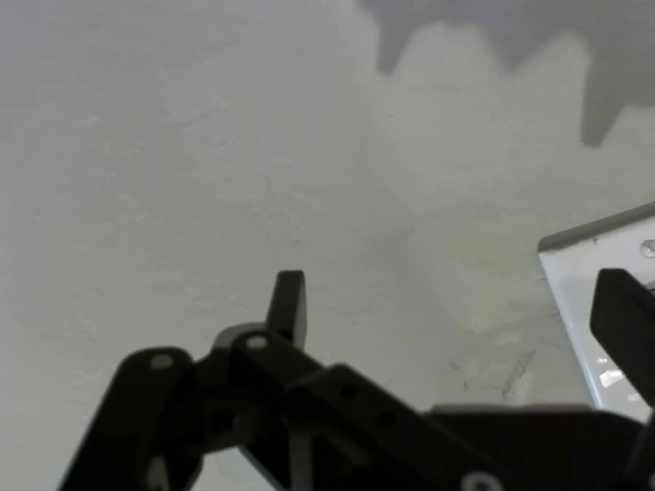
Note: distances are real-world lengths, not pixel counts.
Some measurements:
1. Pixel (580, 268) to pixel (384, 195), how far?
92 mm
2. Along the camera's optical axis, how much farther is pixel (92, 103) than pixel (458, 76)?
89 mm
3. From where this photo was taken, how far away is pixel (290, 284)?
145 mm
4. What's the depth to pixel (580, 268)?
205 mm
5. So how far away from us is pixel (485, 207) in this picture?
230 mm
6. Compare the depth of pixel (291, 325) and pixel (384, 195); which is closer to the camera?
pixel (291, 325)
